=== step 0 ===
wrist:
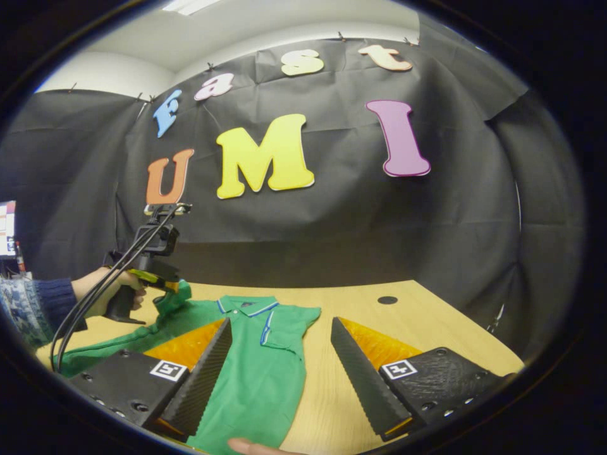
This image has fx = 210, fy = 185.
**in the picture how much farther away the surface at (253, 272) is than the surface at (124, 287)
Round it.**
43 cm.

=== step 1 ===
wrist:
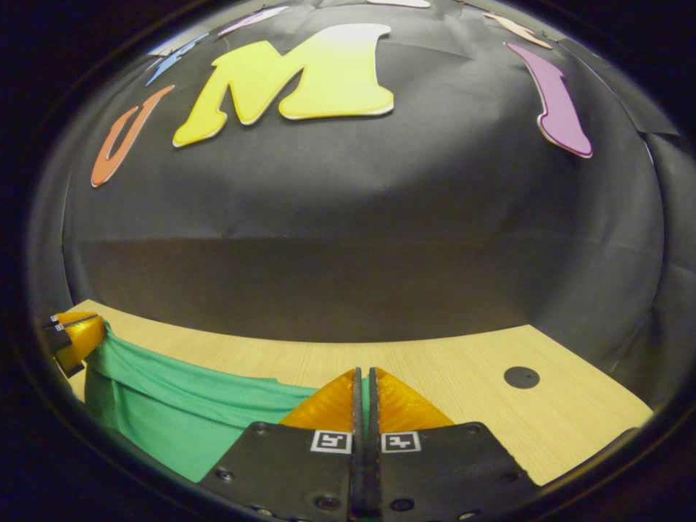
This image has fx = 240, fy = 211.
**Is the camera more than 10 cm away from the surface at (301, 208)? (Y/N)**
Y.

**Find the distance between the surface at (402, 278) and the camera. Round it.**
29 cm.

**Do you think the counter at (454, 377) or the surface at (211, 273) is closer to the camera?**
The counter at (454, 377).

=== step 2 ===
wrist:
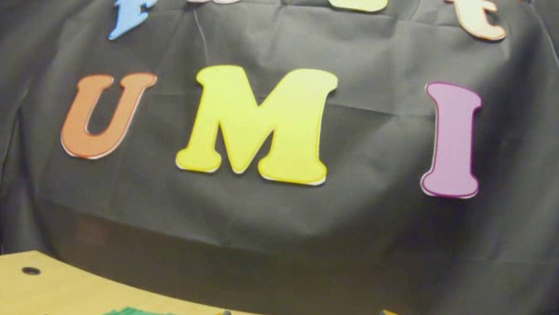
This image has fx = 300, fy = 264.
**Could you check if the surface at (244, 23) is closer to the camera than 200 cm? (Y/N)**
Y.

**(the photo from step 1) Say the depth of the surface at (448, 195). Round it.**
24 cm.

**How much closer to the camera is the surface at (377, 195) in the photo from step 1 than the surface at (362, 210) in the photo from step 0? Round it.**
32 cm.

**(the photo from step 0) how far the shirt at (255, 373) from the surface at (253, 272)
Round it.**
44 cm.

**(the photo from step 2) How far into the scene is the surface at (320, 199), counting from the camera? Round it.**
59 cm.

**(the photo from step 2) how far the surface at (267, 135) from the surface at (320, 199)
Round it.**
20 cm.

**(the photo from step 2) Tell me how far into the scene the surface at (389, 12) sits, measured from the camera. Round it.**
74 cm.

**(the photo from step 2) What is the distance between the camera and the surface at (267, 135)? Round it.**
65 cm.

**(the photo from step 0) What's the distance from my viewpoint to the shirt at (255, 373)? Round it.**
23 cm.

